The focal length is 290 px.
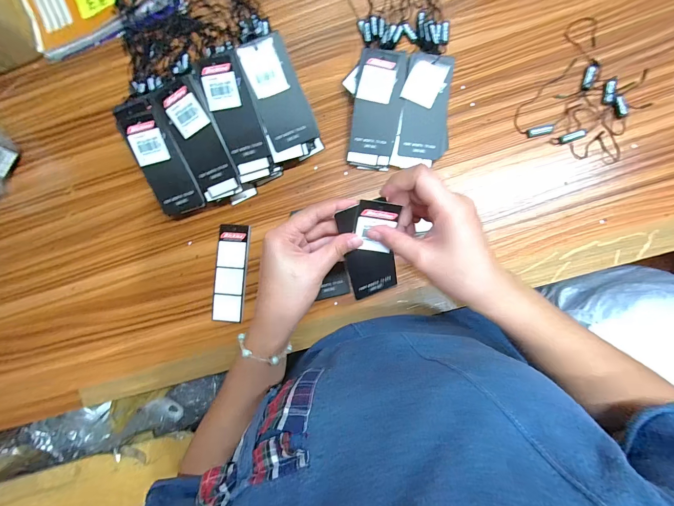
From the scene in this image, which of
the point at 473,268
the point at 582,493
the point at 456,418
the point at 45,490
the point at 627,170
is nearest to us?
the point at 582,493

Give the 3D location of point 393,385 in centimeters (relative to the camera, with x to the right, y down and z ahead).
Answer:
(4.3, 10.0, 22.2)

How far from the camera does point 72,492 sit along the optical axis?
379 millimetres

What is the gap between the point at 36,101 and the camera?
16.06 inches

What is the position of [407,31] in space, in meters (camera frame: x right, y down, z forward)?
(0.085, -0.269, 0.357)

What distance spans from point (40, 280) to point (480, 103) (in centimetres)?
61.5

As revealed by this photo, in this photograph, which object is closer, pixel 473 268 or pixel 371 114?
pixel 473 268

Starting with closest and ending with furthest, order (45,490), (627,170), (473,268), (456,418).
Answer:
(456,418), (473,268), (627,170), (45,490)

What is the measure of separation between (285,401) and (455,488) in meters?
0.12

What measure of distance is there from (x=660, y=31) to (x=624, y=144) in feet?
0.46

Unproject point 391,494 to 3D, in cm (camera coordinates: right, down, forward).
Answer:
(3.0, 13.1, 16.0)

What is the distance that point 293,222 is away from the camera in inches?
9.50

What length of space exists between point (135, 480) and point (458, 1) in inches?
28.22

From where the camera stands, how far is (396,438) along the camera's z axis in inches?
7.32

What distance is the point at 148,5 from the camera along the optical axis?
1.254 feet

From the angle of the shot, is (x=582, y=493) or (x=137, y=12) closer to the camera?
(x=582, y=493)

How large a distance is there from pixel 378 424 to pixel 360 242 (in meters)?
0.14

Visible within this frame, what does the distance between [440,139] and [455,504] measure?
329 mm

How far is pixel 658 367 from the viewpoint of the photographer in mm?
700

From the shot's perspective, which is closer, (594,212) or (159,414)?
(594,212)

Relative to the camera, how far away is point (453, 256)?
22.1 centimetres

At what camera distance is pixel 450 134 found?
35.6 cm

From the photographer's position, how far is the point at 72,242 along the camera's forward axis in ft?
1.28
